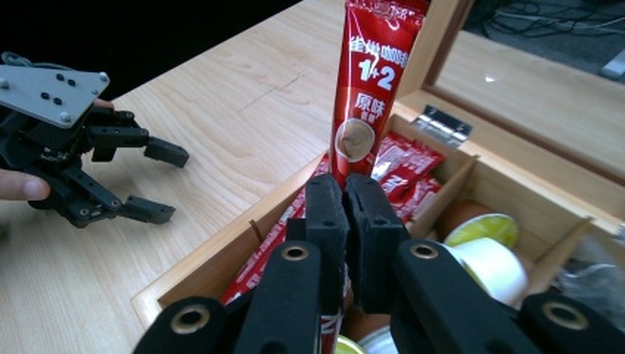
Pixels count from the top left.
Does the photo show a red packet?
yes
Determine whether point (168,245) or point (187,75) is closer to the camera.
point (168,245)
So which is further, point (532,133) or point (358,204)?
point (532,133)
